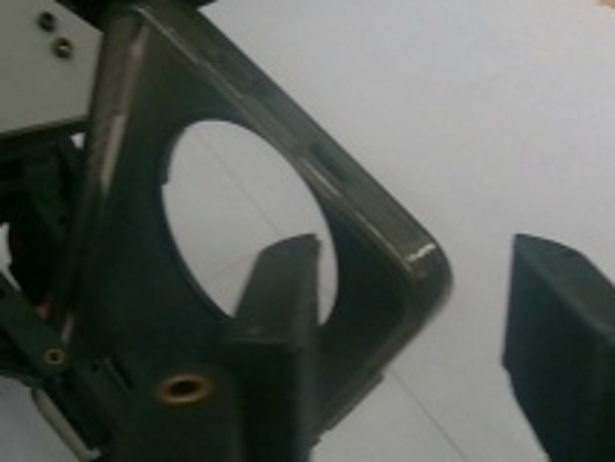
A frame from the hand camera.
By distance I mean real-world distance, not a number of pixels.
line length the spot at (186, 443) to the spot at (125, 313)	11.8 cm
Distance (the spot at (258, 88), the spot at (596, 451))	8.1 cm
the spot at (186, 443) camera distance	6.2 cm
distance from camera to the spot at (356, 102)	40.7 cm
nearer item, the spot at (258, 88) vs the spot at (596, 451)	the spot at (596, 451)
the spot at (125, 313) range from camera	17.4 cm
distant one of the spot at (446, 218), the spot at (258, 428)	the spot at (446, 218)
